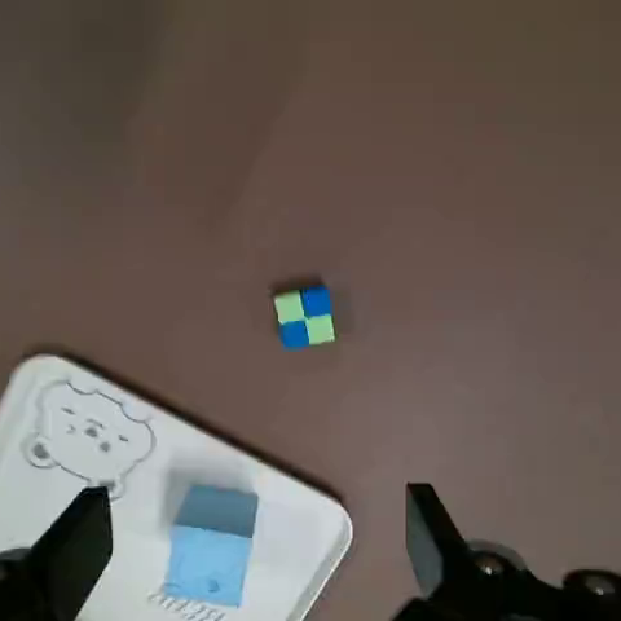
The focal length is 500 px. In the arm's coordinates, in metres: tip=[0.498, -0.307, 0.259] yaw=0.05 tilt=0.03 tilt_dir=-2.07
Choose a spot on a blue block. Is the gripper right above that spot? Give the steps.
Blue block: at (212, 533)
Where the gripper would land: (284, 341)
Error right in the picture ≈ -0.055 m
Error up in the picture ≈ -0.140 m
Picture right, in the arm's axes = (cos(yaw), sin(yaw)) = (cos(0.05), sin(0.05)) = (0.999, 0.050)
Picture up, in the arm's axes = (-sin(yaw), cos(yaw)) = (-0.050, 0.999)
Move = error right * picture right + error up * picture up = -0.055 * (0.999, 0.050) + (-0.140) * (-0.050, 0.999) = (-0.048, -0.143) m
New position = tip + move = (0.498, -0.307) + (-0.048, -0.143) = (0.450, -0.450) m
Length of the move = sqrt((-0.048)^2 + (-0.143)^2) = 0.151 m
Lined up (within 0.02 m)? 0.151 >= 0.02, so no
